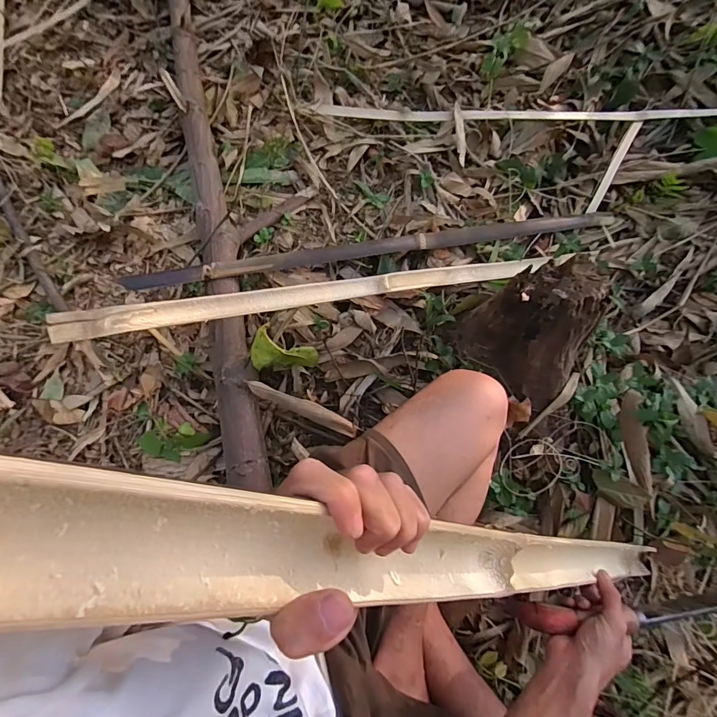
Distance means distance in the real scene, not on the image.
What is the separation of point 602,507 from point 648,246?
597mm

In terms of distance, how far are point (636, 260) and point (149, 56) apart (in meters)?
1.25

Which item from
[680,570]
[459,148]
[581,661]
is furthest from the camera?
[459,148]

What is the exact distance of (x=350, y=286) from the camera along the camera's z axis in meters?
0.69

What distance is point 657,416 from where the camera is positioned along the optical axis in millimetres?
657

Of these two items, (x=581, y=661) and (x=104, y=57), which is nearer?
(x=581, y=661)

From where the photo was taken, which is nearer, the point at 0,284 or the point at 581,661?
the point at 581,661

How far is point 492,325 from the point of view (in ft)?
2.31

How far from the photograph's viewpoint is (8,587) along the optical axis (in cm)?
13.7

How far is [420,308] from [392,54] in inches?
29.25

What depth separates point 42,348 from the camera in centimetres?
78.1

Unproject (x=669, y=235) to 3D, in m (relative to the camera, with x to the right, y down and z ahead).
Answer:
(0.688, -0.272, 0.937)

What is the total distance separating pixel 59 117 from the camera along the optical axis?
97.7 cm

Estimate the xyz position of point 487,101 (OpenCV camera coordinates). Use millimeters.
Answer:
(323, -642, 1061)

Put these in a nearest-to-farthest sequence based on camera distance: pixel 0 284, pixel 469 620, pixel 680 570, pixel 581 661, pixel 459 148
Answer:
pixel 581 661 → pixel 469 620 → pixel 680 570 → pixel 0 284 → pixel 459 148

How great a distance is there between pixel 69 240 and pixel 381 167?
666mm

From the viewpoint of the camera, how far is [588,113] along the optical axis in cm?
103.2

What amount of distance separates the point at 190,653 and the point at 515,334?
55.7cm

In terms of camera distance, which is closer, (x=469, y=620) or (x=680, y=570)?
(x=469, y=620)

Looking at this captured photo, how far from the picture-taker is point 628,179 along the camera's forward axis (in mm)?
988

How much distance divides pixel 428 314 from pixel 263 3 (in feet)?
3.39

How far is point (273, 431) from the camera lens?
0.73 metres

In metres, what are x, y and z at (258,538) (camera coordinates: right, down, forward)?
(-0.050, 0.089, 0.210)
